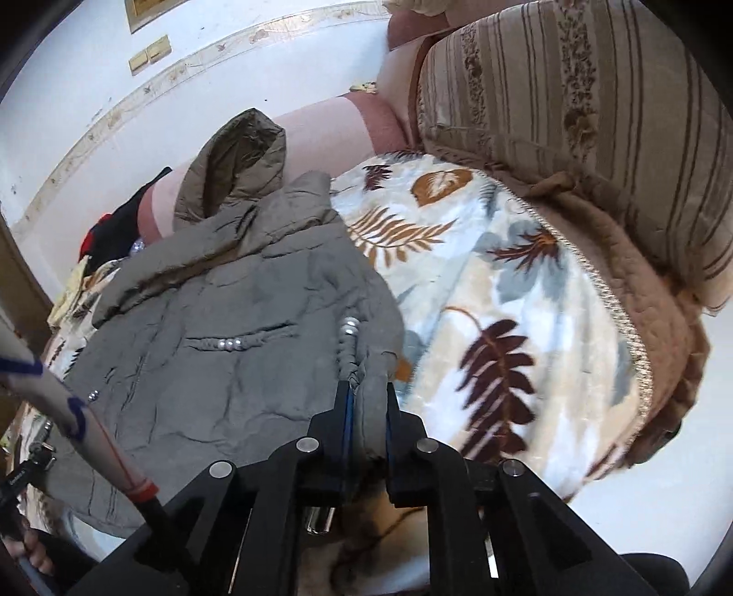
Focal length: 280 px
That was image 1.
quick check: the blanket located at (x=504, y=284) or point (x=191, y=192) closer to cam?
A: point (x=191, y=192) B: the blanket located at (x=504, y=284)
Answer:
B
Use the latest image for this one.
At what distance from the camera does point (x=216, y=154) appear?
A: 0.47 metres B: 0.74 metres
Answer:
A
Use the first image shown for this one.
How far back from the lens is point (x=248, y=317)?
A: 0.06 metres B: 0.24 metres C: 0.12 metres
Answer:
B
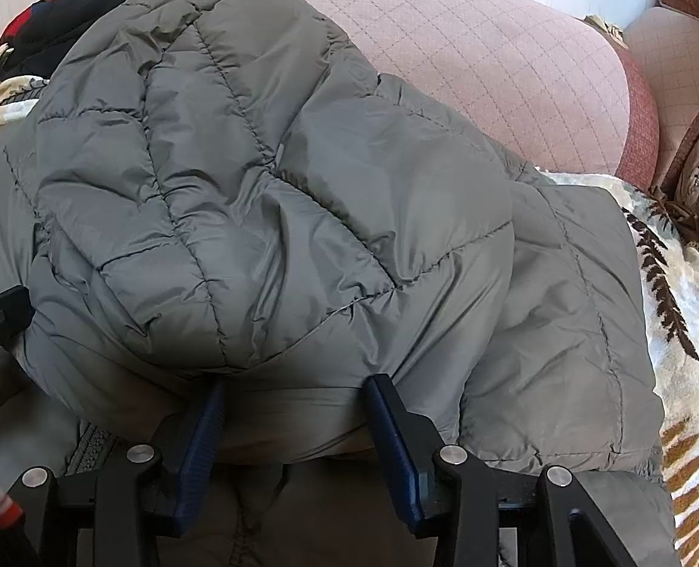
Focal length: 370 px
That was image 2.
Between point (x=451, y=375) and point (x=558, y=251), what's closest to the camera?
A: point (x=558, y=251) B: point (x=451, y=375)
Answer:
B
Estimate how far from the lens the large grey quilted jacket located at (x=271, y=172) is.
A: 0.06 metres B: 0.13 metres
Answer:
B
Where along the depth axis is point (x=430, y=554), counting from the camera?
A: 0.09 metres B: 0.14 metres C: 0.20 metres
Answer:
A
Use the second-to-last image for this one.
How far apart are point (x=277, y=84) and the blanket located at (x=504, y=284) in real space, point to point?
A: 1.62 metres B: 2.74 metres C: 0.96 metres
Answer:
C
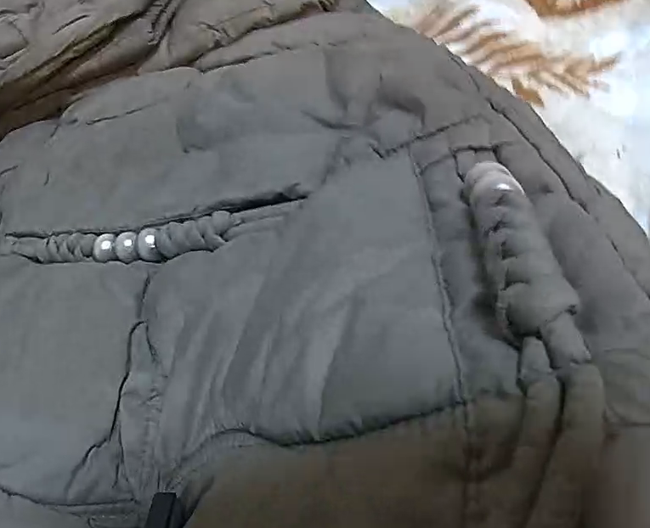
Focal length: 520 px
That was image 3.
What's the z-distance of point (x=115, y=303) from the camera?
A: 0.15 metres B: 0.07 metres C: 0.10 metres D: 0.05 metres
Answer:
A
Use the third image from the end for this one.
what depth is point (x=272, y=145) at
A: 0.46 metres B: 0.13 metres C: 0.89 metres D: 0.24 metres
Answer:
A
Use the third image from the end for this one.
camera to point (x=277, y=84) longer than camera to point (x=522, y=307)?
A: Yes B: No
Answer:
A
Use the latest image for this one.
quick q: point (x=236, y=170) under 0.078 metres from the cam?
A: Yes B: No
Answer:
B
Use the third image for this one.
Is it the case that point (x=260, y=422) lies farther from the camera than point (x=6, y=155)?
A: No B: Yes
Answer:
A
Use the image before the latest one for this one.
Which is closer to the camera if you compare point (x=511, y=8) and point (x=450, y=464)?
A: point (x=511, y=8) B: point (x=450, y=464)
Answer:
B
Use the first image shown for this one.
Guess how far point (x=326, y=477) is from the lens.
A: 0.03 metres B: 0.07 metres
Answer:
B
